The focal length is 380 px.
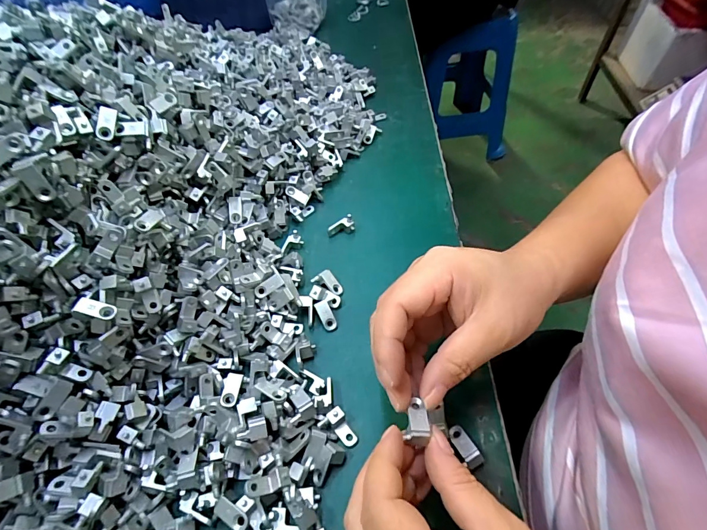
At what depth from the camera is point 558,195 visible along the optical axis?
1.32 metres

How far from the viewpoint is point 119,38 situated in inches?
12.61

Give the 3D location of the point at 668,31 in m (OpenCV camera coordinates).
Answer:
(0.905, -0.670, 1.099)

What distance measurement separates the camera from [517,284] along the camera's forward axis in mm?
207

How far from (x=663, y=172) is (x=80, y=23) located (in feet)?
1.44

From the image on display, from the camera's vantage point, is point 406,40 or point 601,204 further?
point 406,40

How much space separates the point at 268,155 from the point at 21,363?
0.23 meters

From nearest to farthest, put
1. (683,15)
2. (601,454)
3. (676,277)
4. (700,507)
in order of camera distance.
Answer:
(700,507), (676,277), (601,454), (683,15)

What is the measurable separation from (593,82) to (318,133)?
1.59m

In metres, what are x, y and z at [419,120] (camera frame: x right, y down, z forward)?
(0.077, -0.167, 0.444)

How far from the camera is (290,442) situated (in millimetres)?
232

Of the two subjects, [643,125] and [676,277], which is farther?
[643,125]

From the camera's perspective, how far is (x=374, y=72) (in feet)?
1.62

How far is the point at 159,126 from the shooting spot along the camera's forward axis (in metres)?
0.27

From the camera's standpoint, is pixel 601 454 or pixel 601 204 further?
pixel 601 204

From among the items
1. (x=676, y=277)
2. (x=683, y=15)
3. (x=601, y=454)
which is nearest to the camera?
(x=676, y=277)

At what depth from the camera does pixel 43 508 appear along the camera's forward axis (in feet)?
0.68

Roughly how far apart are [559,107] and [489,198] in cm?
59.4

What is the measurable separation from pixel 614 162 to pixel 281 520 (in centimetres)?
34.2

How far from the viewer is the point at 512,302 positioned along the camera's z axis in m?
0.20

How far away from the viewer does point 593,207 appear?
0.27 m

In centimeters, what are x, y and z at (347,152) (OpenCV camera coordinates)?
(-0.6, -11.9, 40.7)

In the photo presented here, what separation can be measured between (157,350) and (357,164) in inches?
10.32
